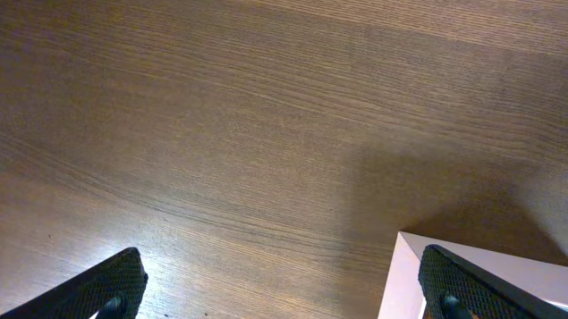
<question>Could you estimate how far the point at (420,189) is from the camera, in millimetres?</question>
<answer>316 millimetres</answer>
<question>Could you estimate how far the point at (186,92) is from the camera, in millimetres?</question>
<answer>350 millimetres</answer>
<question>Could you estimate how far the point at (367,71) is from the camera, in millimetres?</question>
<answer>314 millimetres</answer>
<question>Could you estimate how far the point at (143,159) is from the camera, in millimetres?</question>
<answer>367 millimetres</answer>
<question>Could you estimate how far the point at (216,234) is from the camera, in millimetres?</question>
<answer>359 millimetres</answer>
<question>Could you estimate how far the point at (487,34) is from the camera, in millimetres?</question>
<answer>291 millimetres</answer>
